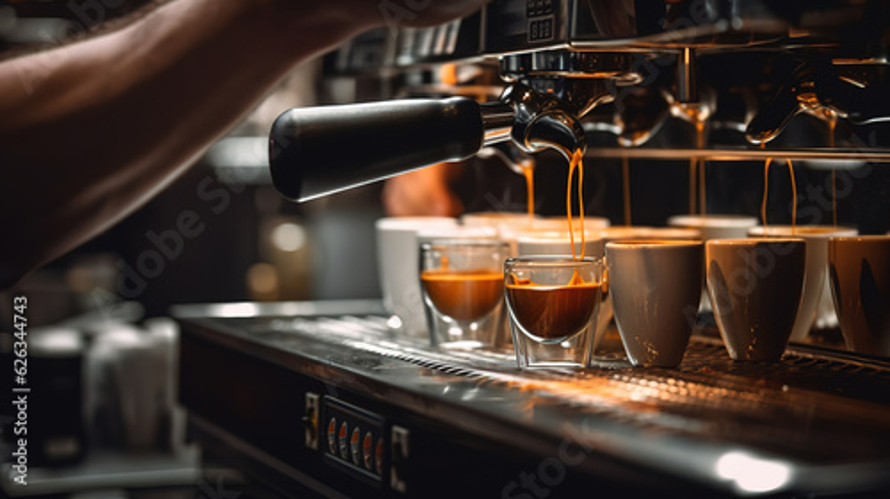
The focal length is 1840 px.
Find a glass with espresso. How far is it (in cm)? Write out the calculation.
Pixel: (552, 309)
Endpoints: (552, 257), (554, 366)
Size in the image = sqrt((554 - 552)^2 + (366 - 257)^2) = 109 px
Physical size ≈ 6.1 cm
Distance = focal length * physical size / size in the image = 1840 * 6.1 / 109 = 103.0 cm
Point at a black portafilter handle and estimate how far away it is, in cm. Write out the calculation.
Pixel: (369, 143)
Endpoints: (269, 161), (481, 122)
Size in the image = sqrt((481 - 269)^2 + (161 - 122)^2) = 216 px
Physical size ≈ 11.5 cm
Distance = focal length * physical size / size in the image = 1840 * 11.5 / 216 = 98.0 cm
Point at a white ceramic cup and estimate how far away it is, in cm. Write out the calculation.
Pixel: (404, 269)
Endpoints: (403, 334), (404, 218)
Size in the image = sqrt((404 - 403)^2 + (334 - 218)^2) = 116 px
Physical size ≈ 8.1 cm
Distance = focal length * physical size / size in the image = 1840 * 8.1 / 116 = 128.5 cm
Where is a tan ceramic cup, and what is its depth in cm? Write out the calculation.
Pixel: (655, 296)
Endpoints: (654, 239), (657, 364)
Size in the image = sqrt((657 - 654)^2 + (364 - 239)^2) = 125 px
Physical size ≈ 7.1 cm
Distance = focal length * physical size / size in the image = 1840 * 7.1 / 125 = 104.5 cm
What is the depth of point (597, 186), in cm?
133.6
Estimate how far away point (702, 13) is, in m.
0.95
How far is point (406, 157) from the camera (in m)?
1.00
